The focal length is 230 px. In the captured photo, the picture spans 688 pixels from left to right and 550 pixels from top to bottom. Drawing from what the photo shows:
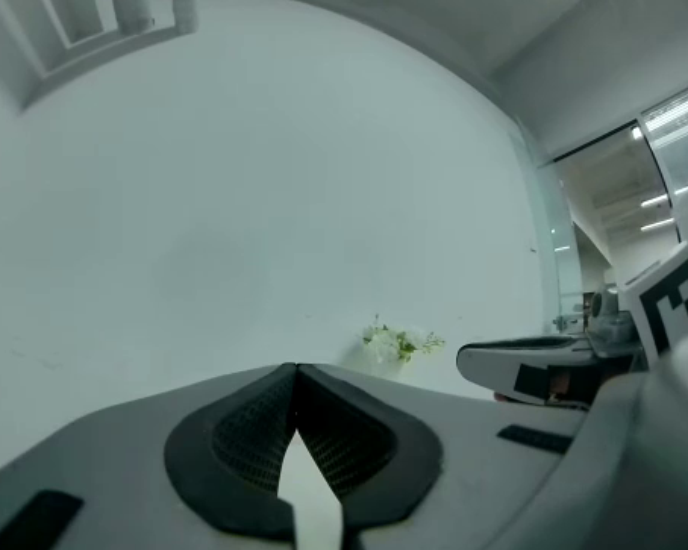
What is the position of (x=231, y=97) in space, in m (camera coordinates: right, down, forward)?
(-0.299, -0.505, 0.481)

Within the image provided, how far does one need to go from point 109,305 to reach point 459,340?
0.989m

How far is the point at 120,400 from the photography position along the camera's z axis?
0.315 m

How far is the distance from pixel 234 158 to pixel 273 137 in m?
0.131

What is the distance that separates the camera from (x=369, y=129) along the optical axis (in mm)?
687

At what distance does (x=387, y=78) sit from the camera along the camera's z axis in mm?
790

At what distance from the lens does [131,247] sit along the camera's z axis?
1.165 feet

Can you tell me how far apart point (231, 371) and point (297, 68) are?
93.9 centimetres

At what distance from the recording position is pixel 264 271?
0.495 metres

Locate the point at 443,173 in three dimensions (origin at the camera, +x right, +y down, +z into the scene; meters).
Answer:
(0.398, -0.383, 0.834)

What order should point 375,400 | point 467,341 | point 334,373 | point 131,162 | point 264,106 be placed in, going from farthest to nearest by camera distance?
point 467,341
point 264,106
point 131,162
point 334,373
point 375,400

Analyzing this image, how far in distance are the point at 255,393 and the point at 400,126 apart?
0.944 m

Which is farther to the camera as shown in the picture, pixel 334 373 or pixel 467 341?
pixel 467 341

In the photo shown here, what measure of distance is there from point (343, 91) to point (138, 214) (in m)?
0.755

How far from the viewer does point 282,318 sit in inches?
19.90

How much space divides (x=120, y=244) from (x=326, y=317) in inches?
19.99

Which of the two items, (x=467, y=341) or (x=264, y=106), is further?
(x=467, y=341)

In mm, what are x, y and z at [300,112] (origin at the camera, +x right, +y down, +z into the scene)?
(-111, -485, 577)

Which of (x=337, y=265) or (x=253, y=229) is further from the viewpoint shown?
(x=337, y=265)

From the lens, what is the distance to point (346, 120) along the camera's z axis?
0.649m

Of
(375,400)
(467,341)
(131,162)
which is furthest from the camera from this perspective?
(467,341)

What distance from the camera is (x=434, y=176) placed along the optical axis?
2.637 ft

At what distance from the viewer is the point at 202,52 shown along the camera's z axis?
0.441 meters
